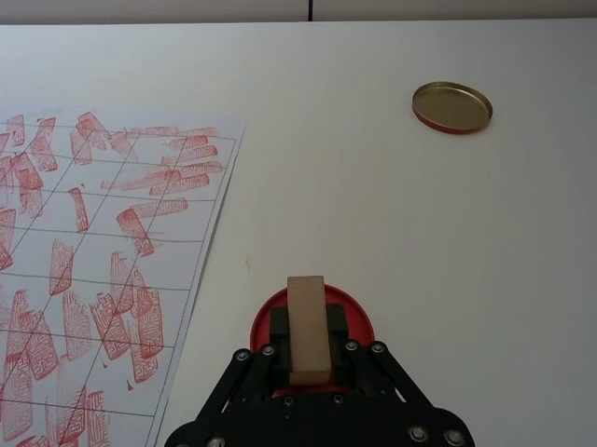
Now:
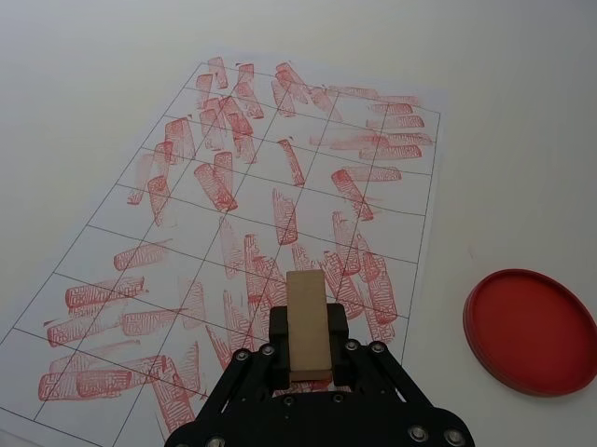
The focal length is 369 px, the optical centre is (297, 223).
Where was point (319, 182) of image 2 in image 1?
[104, 224]
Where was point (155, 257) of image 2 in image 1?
out of view
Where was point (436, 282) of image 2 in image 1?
[208, 306]
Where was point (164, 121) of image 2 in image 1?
out of view
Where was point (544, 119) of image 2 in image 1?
[334, 131]
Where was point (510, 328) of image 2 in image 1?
hidden
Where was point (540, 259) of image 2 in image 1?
[317, 265]
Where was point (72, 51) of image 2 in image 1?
out of view
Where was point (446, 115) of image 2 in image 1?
[240, 140]
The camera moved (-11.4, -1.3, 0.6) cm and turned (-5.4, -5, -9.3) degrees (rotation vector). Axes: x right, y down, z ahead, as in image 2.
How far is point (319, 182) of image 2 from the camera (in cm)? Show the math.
Match in image 1: (104, 224)
Lens distortion: small
With the camera's turn undone = (104, 224) rotated by (5.4, 5, 9.3) degrees = (147, 162)
Parallax in x = 147 - 319 = -172 px
Pixels from centre = 147 - 297 = -150 px
Depth = (focal length × move right - pixels from centre × move ahead) / parallax = (369 × (-11.4) - (-150) × 0.6) / (-172) = (-4206.6 - (-90)) / (-172) = -4116.6 / (-172) = 23.9 cm
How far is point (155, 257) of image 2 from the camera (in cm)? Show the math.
Match in image 1: out of view, so can't triangulate
Estimated depth ≈ 21.1 cm
